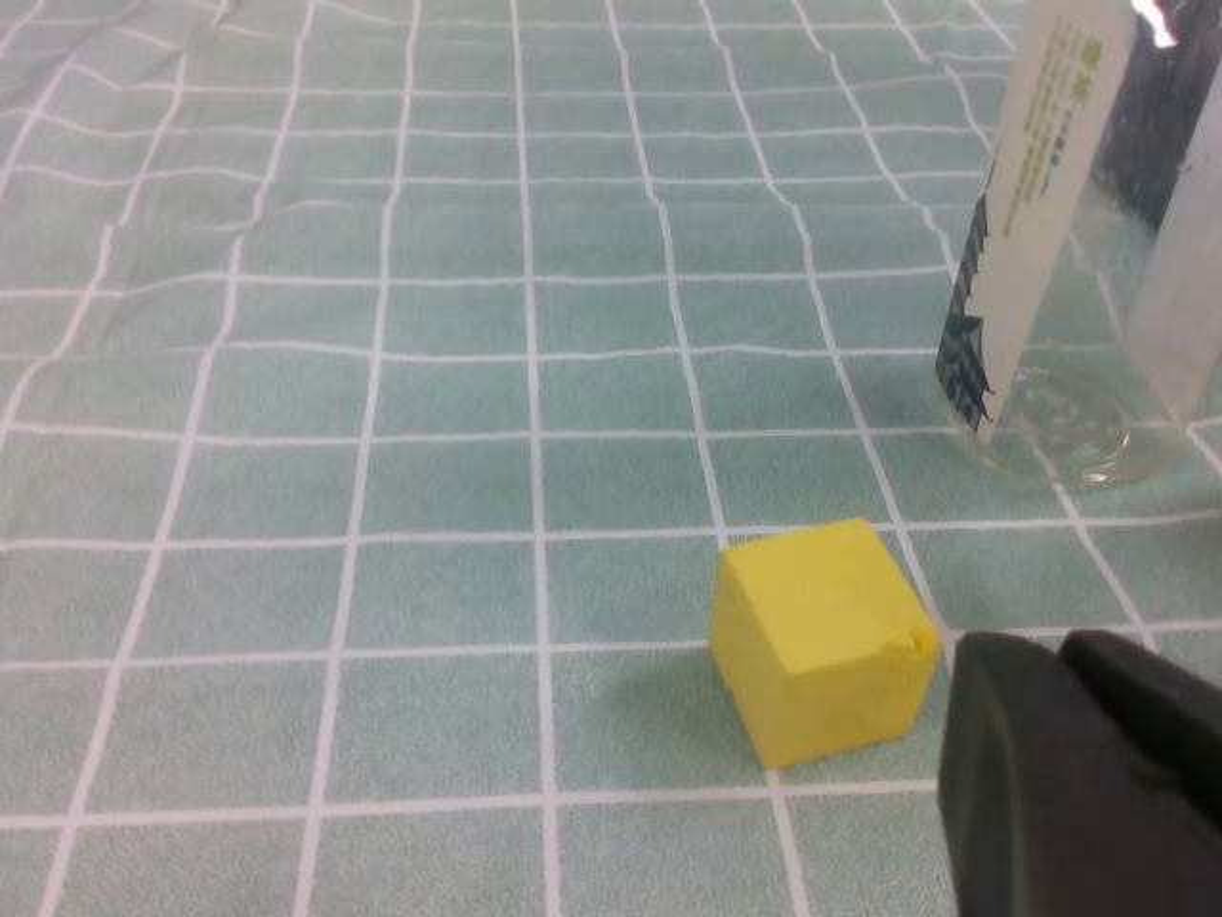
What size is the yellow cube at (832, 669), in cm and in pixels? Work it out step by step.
Actual size ~ 4.9 cm
Opposite edges: (795, 532), (855, 750)
Apparent size = sqrt((855 - 795)**2 + (750 - 532)**2) = 226 px
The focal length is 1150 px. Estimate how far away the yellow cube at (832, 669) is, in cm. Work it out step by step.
Depth = focal length * actual size / apparent size = 1150 * 4.9 / 226 = 24.9 cm
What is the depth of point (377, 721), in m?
0.25
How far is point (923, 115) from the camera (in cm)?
49.2
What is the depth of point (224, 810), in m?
0.24
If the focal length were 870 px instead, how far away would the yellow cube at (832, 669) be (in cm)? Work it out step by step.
Depth = focal length * actual size / apparent size = 870 * 4.9 / 226 = 18.9 cm
